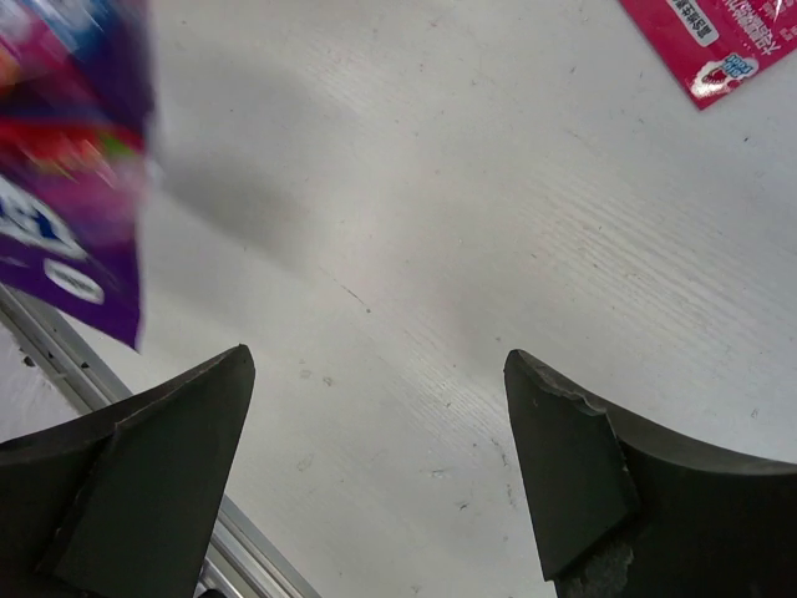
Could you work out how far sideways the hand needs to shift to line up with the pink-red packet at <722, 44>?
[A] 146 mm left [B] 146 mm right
B
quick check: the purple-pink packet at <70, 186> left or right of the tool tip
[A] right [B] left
B
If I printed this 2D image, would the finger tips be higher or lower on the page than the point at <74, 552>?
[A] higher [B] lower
A
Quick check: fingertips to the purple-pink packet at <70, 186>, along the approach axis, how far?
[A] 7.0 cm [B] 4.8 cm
B
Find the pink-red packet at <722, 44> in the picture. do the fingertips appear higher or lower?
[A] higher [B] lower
B
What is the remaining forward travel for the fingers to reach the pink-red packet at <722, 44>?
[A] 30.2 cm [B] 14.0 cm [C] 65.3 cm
B
